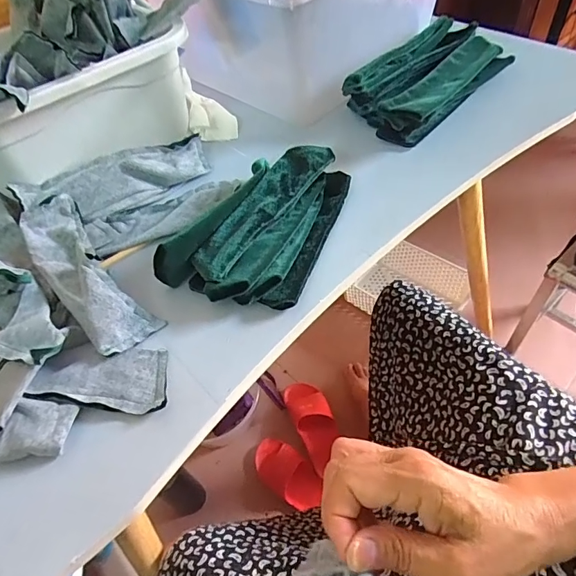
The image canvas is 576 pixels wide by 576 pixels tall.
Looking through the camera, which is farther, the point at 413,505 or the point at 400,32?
the point at 400,32

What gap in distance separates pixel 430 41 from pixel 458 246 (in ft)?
2.45

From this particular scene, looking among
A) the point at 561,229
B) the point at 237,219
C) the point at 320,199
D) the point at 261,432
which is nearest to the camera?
the point at 237,219

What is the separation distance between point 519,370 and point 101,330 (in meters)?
0.44

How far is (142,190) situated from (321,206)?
180 mm

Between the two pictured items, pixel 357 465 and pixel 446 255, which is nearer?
pixel 357 465

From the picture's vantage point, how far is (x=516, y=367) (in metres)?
0.49

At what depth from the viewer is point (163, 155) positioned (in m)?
0.45

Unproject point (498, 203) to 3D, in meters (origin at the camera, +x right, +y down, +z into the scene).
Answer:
(0.601, -0.243, 1.229)

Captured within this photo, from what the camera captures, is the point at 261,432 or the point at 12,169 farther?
the point at 261,432

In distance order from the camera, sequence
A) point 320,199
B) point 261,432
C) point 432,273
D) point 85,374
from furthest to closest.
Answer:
point 432,273, point 261,432, point 320,199, point 85,374

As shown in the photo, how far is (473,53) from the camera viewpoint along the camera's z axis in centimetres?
48.9

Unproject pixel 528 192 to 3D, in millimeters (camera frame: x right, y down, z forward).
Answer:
(678, -270, 1210)

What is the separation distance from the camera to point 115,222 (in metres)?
0.41

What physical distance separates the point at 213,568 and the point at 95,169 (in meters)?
0.43

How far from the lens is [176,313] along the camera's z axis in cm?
35.0

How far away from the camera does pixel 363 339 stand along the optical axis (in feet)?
3.71

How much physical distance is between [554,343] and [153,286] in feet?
3.99

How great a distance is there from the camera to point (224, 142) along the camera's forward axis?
49.7 centimetres

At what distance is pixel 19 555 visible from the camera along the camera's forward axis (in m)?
0.24

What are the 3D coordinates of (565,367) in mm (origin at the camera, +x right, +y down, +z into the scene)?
(782, 223, 1209)

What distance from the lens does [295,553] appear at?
0.48 metres

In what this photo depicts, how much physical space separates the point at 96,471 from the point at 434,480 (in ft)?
0.68
